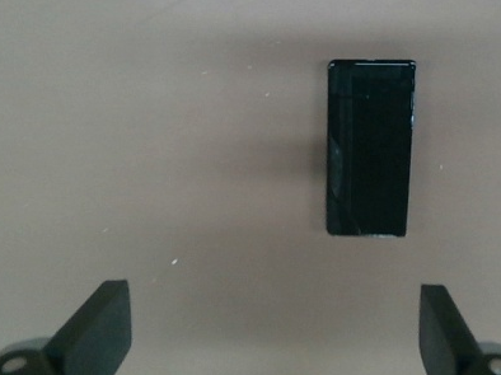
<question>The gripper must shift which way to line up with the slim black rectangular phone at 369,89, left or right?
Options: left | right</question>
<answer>right</answer>
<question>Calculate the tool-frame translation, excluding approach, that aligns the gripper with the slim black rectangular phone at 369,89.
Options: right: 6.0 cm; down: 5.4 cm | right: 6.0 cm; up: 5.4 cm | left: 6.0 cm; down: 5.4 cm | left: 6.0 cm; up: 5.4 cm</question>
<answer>right: 6.0 cm; up: 5.4 cm</answer>
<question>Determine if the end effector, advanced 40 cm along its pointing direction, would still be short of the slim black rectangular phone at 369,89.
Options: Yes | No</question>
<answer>No</answer>
